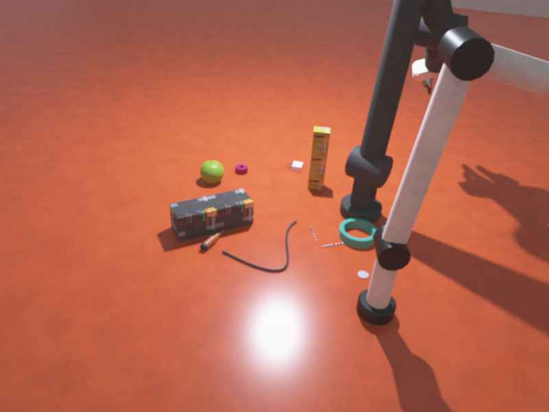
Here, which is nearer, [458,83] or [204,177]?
[458,83]

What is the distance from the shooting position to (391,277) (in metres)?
0.898

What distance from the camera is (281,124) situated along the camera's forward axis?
1760mm

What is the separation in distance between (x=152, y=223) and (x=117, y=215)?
0.106 meters

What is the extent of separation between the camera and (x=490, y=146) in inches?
66.86

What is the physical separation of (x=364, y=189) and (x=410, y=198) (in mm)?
416

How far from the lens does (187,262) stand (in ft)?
3.555

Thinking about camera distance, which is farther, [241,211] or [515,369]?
[241,211]

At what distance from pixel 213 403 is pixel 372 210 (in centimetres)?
67.4

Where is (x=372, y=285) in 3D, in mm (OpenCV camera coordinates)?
(199, 161, 929)

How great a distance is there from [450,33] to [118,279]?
821 mm

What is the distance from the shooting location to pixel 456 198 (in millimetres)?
1384

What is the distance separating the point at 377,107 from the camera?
43.40 inches

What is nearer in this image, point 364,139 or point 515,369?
point 515,369

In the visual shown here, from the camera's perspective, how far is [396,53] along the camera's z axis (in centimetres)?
103.6

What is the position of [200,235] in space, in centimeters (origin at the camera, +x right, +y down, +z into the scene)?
(-18.8, 7.6, 116.4)

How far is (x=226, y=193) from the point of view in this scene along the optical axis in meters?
1.207
